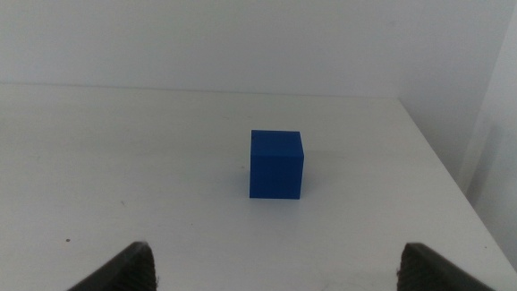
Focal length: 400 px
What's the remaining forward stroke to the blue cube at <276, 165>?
Roughly 25.6 cm ahead of the tips.

